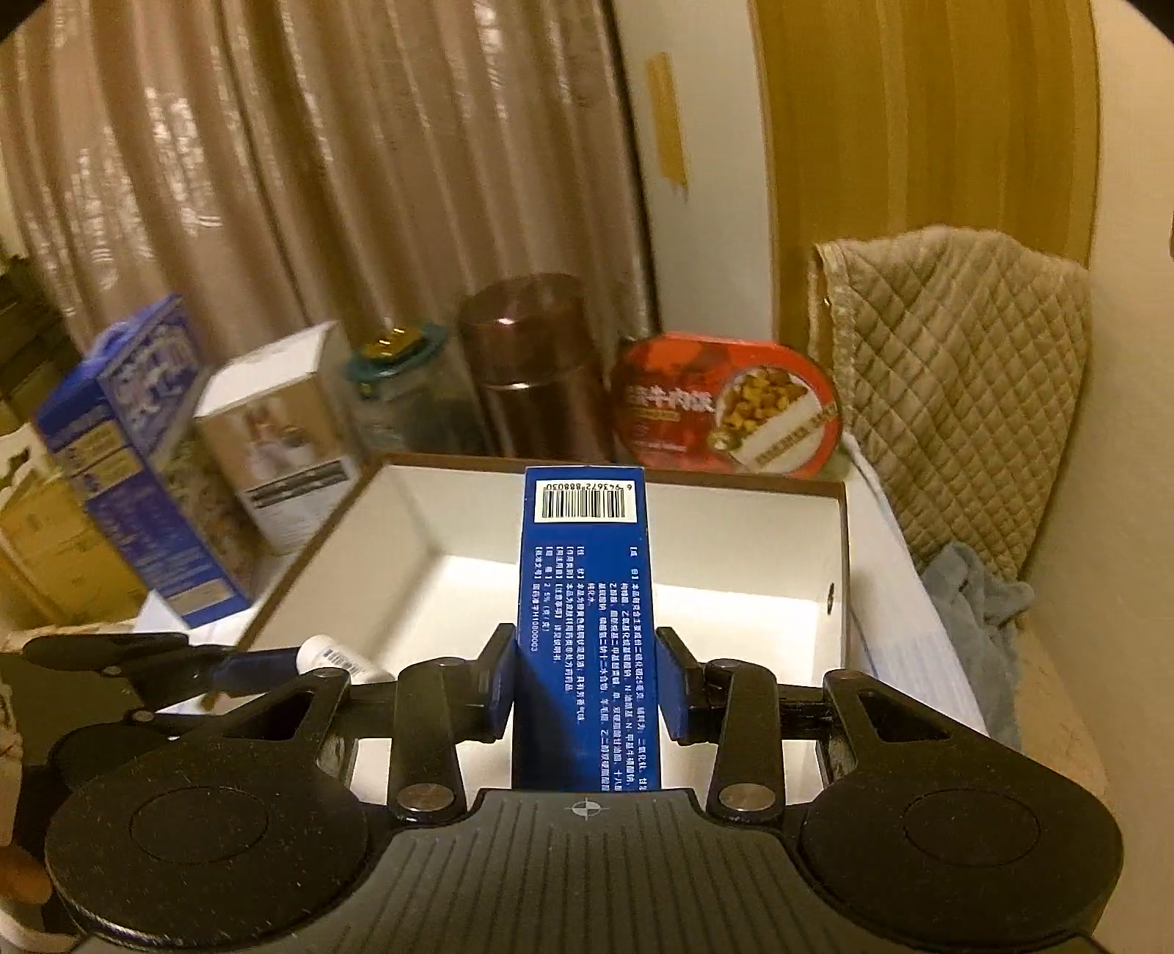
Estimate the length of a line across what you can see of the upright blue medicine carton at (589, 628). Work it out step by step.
Real size ≈ 3.3 cm
Endpoints: (516, 628), (654, 628)
Size in the image = 654 - 516 = 138 px
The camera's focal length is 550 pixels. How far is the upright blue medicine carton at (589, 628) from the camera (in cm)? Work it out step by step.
Distance = focal length · real size / size in the image = 550 · 3.3 / 138 = 13.2 cm
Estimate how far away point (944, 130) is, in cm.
36.8
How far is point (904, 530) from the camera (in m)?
0.61
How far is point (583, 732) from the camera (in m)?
0.12
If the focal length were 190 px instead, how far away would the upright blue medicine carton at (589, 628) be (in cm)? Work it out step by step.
Distance = focal length · real size / size in the image = 190 · 3.3 / 138 = 4.5 cm
